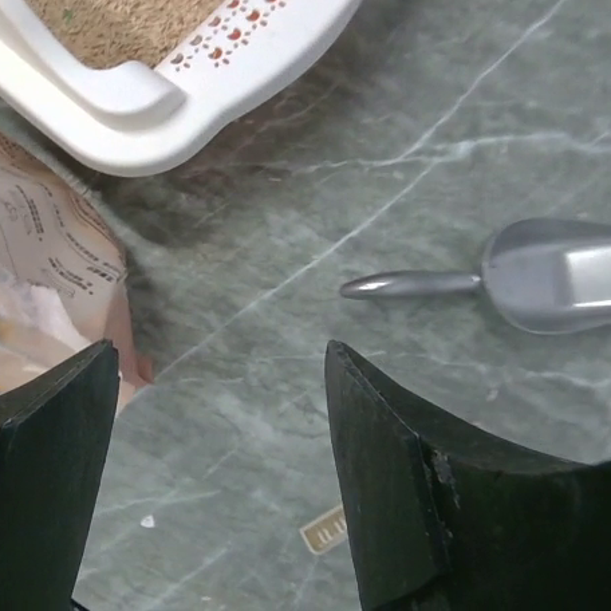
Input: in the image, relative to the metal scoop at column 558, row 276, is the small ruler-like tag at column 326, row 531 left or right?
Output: Left.
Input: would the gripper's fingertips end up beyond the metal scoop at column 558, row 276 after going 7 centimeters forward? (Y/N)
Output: N.
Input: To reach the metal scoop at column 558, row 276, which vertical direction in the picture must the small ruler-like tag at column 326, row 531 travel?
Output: Up.
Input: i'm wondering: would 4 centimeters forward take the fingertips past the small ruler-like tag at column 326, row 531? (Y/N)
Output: Y.
